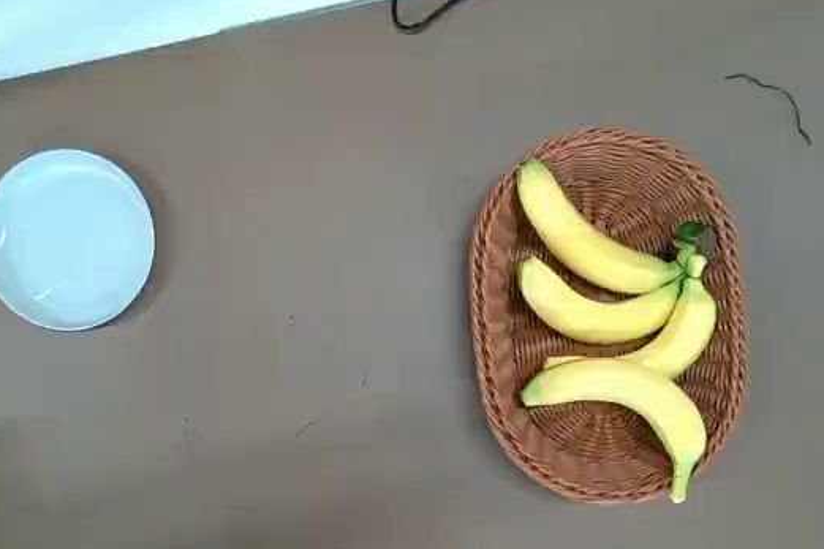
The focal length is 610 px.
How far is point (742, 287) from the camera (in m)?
0.563
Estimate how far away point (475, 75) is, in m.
0.626
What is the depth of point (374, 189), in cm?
63.4
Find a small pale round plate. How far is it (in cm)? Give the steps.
Position in the image: (67, 238)
Opposite edges: (2, 176), (130, 303)
Size in pixels = sqrt((130 - 2)**2 + (303 - 176)**2) = 180 px
Physical size ~ 18.8 cm
Distance from the camera = focal length * physical size / size in pixels = 610 * 18.8 / 180 = 63.7 cm
